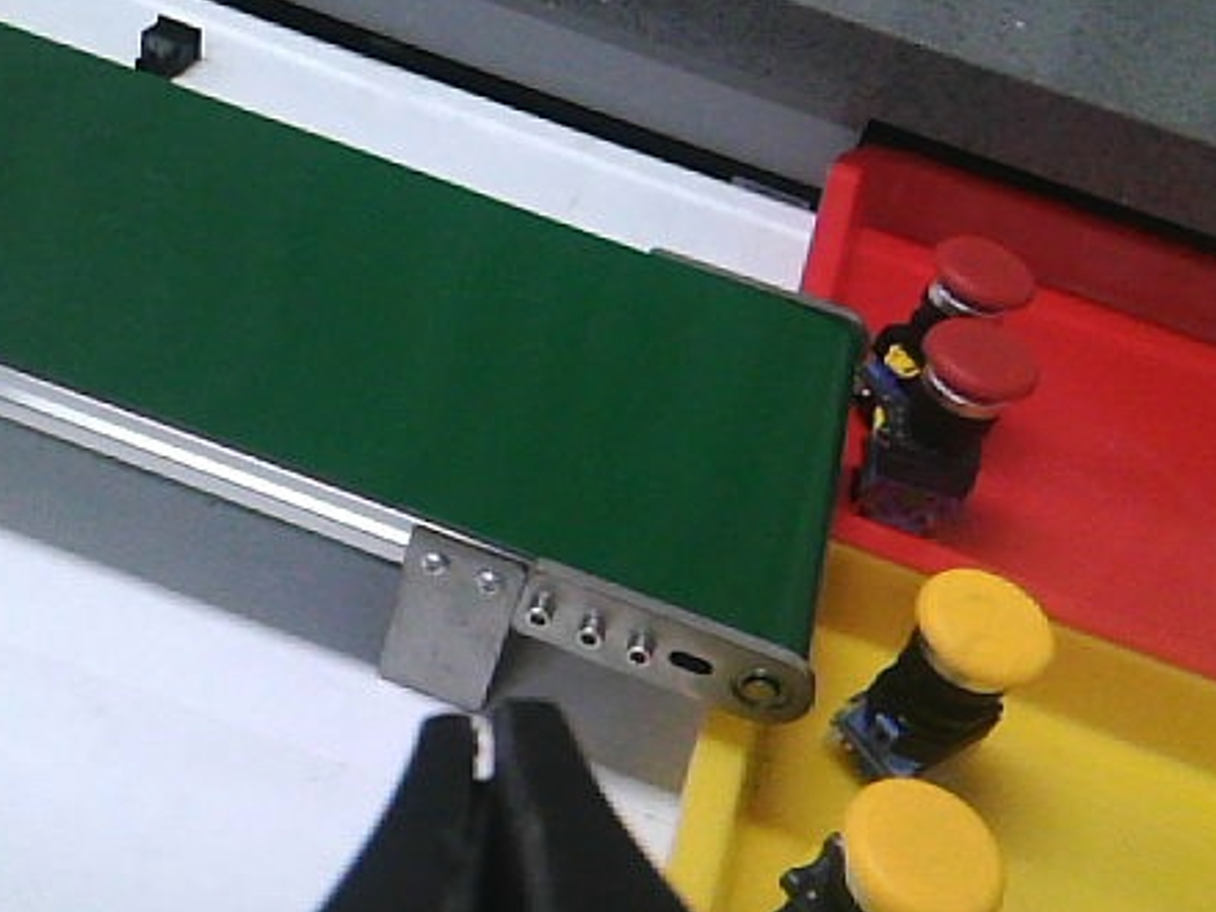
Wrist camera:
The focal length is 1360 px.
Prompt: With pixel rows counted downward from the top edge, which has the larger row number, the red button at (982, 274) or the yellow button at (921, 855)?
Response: the yellow button

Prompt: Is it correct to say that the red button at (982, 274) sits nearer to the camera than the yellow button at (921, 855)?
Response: no

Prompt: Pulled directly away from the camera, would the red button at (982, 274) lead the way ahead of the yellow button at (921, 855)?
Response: yes

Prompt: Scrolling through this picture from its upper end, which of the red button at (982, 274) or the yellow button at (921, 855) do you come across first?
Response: the red button

